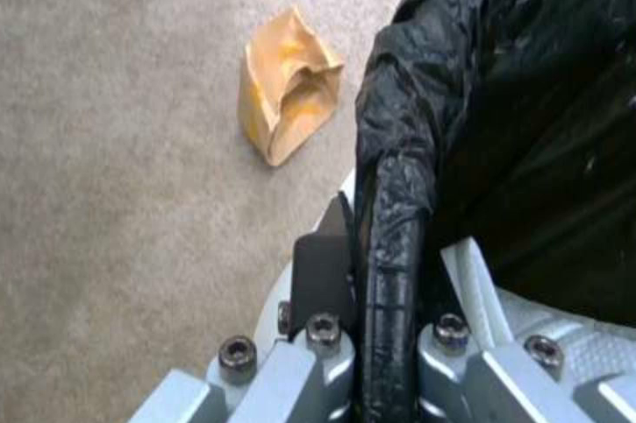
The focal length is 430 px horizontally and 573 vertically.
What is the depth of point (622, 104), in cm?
17.6
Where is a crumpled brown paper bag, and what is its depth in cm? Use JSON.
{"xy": [289, 85], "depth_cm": 59.0}
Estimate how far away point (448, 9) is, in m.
0.130
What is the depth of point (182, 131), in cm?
55.9
